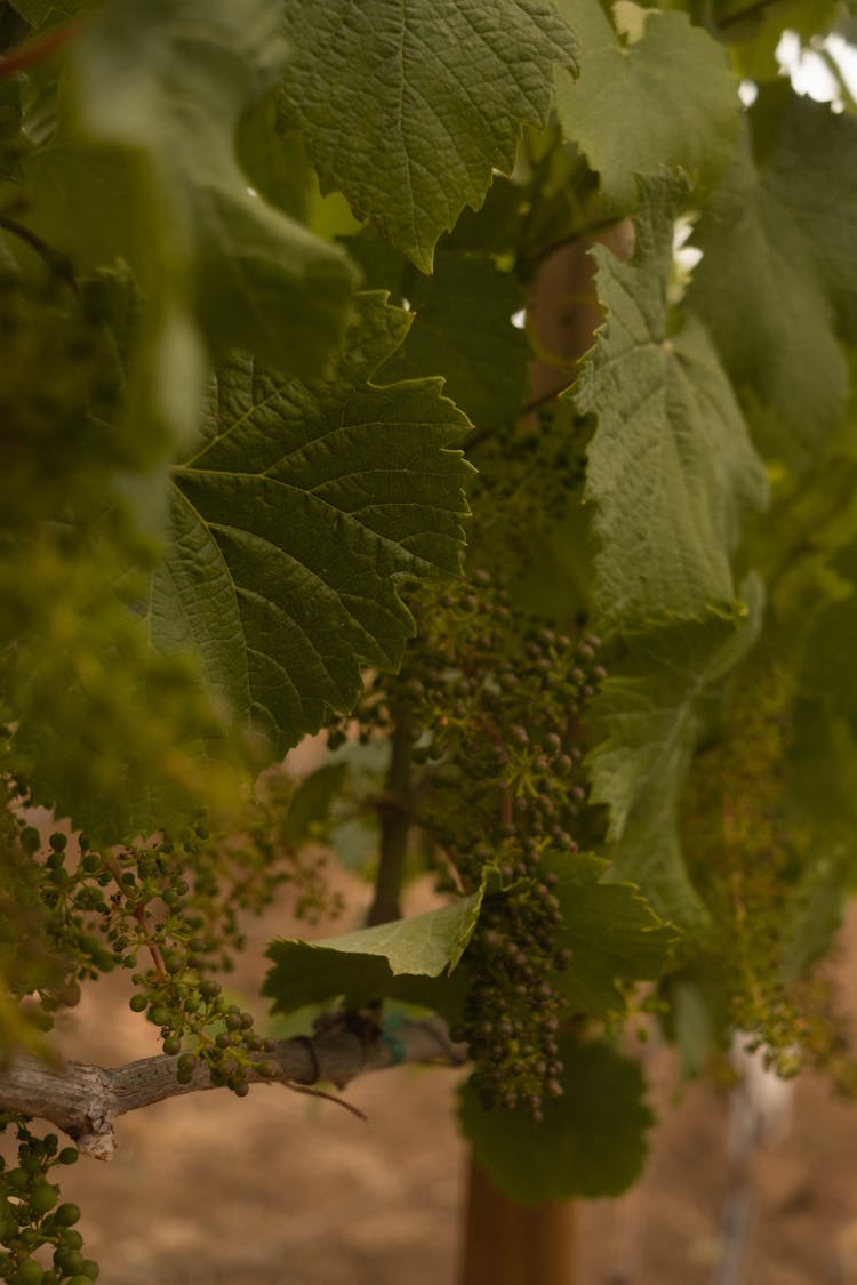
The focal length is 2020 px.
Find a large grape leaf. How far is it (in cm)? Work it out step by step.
Pixel: (662, 444)
Edges: (642, 186), (673, 615)
Size in pixels = sqrt((673 - 642)**2 + (615 - 186)**2) = 430 px
Actual size ~ 12.6 cm
Distance from the camera = focal length * actual size / size in pixels = 2020 * 12.6 / 430 = 59.2 cm
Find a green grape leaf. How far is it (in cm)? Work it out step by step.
Pixel: (311, 530)
Edges: (238, 715), (395, 310)
Size in pixels = sqrt((395 - 238)**2 + (715 - 310)**2) = 434 px
Actual size ~ 10.9 cm
Distance from the camera = focal length * actual size / size in pixels = 2020 * 10.9 / 434 = 50.7 cm
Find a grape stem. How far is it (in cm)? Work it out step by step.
Pixel: (394, 821)
Edges: (384, 922), (405, 706)
Size in pixels = sqrt((405 - 384)**2 + (922 - 706)**2) = 217 px
Actual size ~ 7.1 cm
Distance from the camera = focal length * actual size / size in pixels = 2020 * 7.1 / 217 = 66.1 cm
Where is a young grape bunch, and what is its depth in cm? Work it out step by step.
Pixel: (498, 810)
Edges: (479, 571), (537, 1118)
Size in pixels = sqrt((537 - 479)**2 + (1118 - 571)**2) = 550 px
Actual size ~ 15.4 cm
Distance from the camera = focal length * actual size / size in pixels = 2020 * 15.4 / 550 = 56.6 cm
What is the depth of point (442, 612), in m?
0.558
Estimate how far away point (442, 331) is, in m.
0.617
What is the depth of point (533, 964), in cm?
55.2
